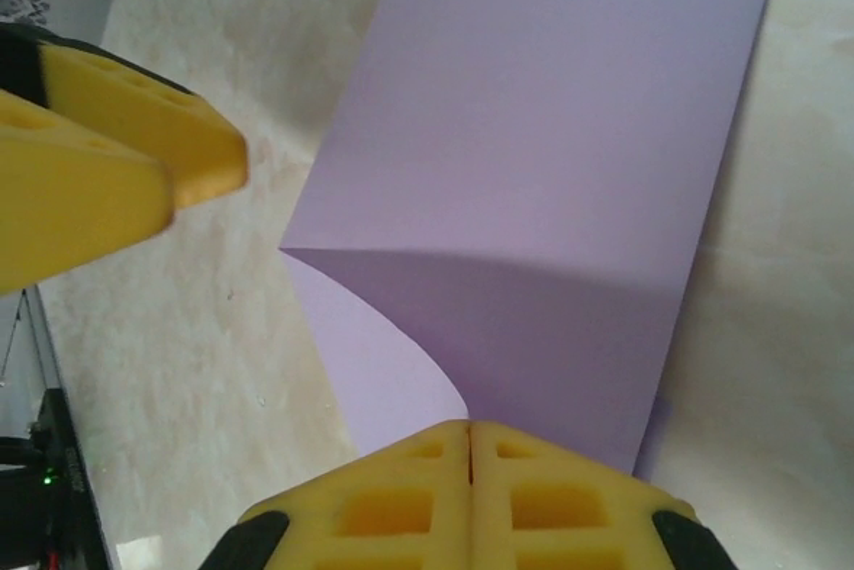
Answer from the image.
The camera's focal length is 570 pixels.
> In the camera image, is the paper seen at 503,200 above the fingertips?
yes
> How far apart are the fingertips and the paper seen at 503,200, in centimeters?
7.2
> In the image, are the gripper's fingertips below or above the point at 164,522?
above
